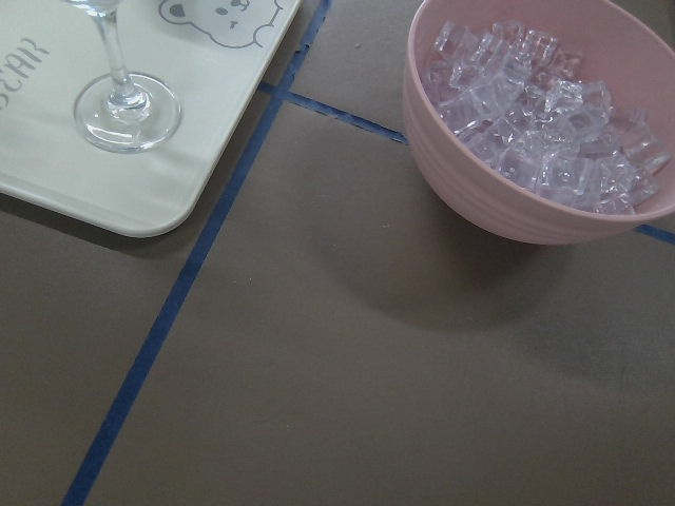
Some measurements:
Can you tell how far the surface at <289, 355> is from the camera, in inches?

Roughly 11.5 inches.

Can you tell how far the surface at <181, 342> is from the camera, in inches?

Roughly 11.2 inches.

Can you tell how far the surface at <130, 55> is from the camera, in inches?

Roughly 14.5 inches.

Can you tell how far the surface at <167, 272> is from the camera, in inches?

Roughly 11.8 inches.

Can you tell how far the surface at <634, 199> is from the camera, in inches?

Roughly 12.2 inches.

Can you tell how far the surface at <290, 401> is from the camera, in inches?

Roughly 11.0 inches.

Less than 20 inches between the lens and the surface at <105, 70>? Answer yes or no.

yes

